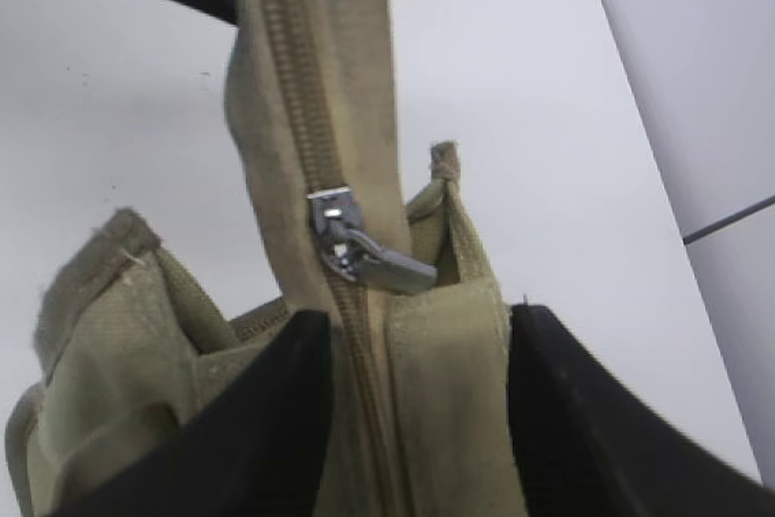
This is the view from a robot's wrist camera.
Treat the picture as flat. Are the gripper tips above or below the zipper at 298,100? The gripper tips appear below the zipper at 298,100 in the picture.
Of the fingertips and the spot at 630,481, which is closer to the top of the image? The fingertips are closer to the top edge than the spot at 630,481.
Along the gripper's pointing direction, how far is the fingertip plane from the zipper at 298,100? 2 centimeters more.
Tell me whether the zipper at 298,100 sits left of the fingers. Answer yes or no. Yes.
